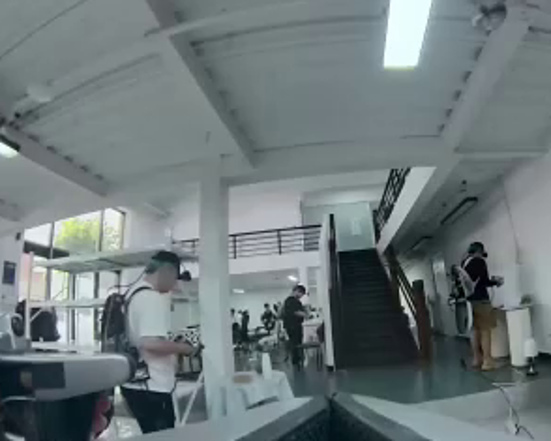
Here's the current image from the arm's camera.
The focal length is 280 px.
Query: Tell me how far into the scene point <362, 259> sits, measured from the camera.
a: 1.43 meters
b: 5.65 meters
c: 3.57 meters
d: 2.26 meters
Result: b
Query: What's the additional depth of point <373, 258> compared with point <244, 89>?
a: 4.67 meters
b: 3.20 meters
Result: b
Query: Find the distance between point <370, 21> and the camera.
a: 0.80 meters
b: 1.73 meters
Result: b
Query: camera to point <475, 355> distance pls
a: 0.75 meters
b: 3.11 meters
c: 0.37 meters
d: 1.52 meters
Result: b
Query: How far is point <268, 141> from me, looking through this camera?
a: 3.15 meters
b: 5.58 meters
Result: a
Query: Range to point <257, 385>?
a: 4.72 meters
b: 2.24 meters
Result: b
